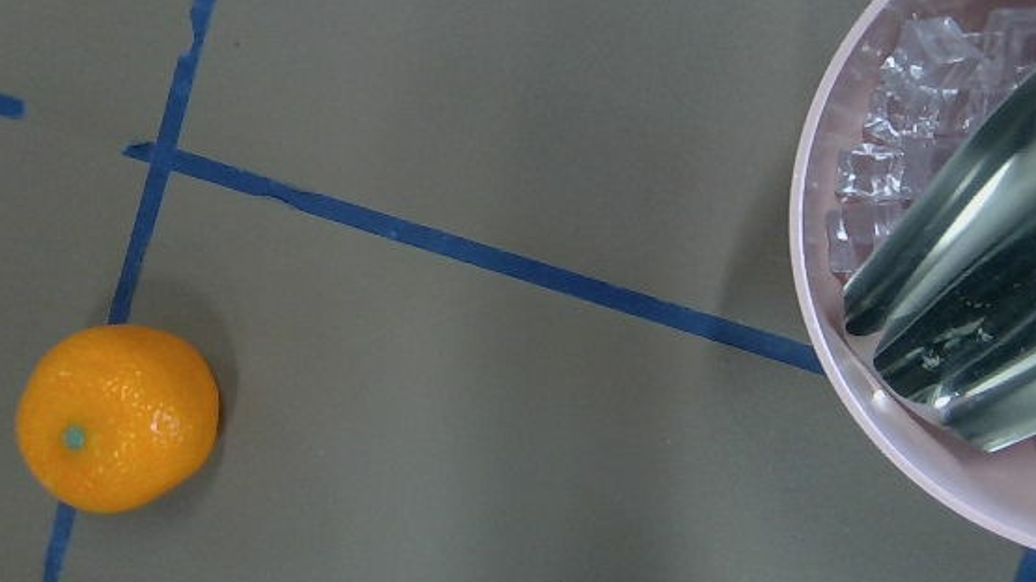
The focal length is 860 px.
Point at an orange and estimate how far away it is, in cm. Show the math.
Position in the image: (118, 413)
Edge pixels: (76, 333), (157, 495)
Apparent size = sqrt((157 - 76)^2 + (495 - 333)^2) = 181 px
Real size ≈ 7.5 cm
Depth = focal length * real size / apparent size = 860 * 7.5 / 181 = 35.6 cm
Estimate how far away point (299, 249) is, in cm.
38.1
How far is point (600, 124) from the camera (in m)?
0.363
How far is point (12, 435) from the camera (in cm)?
40.2
